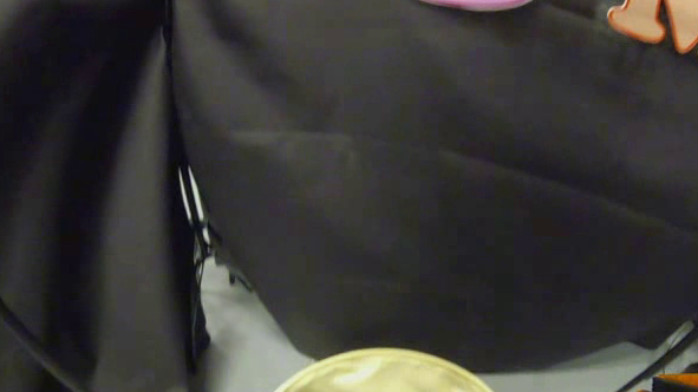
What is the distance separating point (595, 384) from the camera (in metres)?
0.559

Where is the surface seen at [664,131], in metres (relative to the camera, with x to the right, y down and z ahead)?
(0.438, -0.136, 0.395)

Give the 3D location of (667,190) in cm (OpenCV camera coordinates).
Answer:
(48.2, -4.2, 43.0)

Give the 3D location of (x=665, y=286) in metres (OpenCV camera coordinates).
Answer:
(0.588, 0.151, 0.502)

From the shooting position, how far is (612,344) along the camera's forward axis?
59.6cm

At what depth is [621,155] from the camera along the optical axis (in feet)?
1.397

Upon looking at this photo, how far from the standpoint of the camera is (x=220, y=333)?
595 mm

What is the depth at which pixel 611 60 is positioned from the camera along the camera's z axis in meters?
0.369

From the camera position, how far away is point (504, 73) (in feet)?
1.307

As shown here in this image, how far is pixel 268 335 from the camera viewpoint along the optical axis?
0.599 meters

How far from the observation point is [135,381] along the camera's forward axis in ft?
1.472

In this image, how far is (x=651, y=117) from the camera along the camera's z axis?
39.2cm
